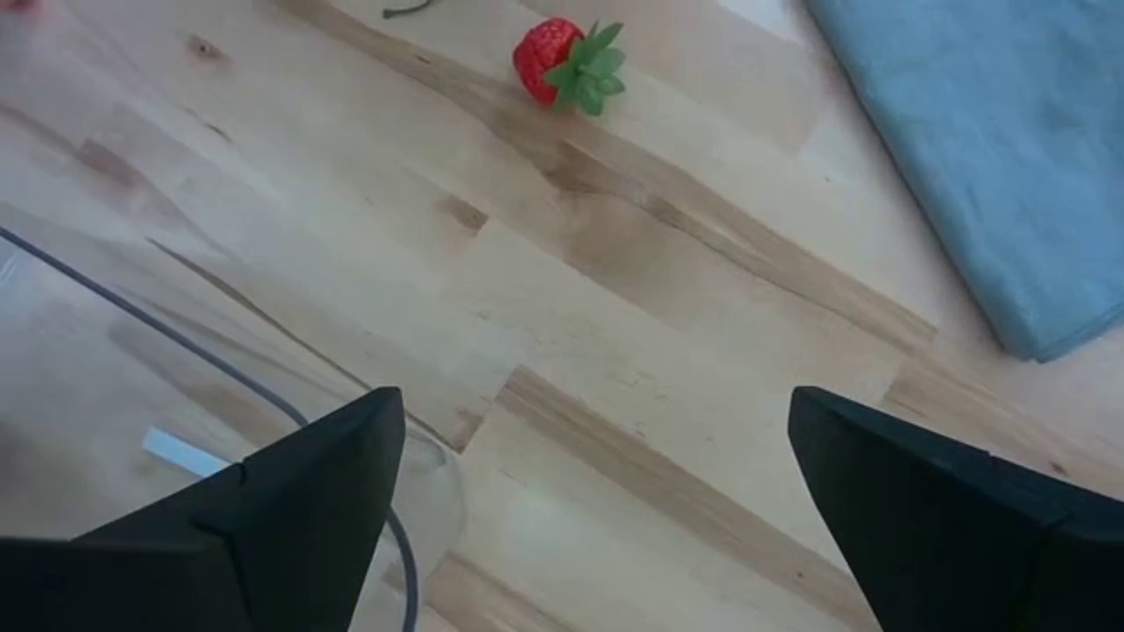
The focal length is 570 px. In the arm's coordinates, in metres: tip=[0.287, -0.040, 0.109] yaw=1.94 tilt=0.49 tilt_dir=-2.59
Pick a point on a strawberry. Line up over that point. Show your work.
Strawberry: pixel (562, 64)
Spot straight below the gripper: (617, 398)
Offset right in the image ≈ -0.020 m
Offset up in the image ≈ 0.127 m
Image right, in the arm's axes = (cos(yaw), sin(yaw)) = (cos(1.94), sin(1.94)) = (-0.361, 0.933)
Image up, in the arm's axes = (-sin(yaw), cos(yaw)) = (-0.933, -0.361)
Move = offset right × image right + offset up × image up = -0.020 × (-0.361, 0.933) + 0.127 × (-0.933, -0.361) = (-0.111, -0.065) m
Goal = tip + move = (0.287, -0.040) + (-0.111, -0.065) = (0.176, -0.105) m
Distance to move = √((-0.111)² + (-0.065)²) = 0.129 m
Already lined up (within 0.02 m)? 0.129 ≥ 0.02, so no
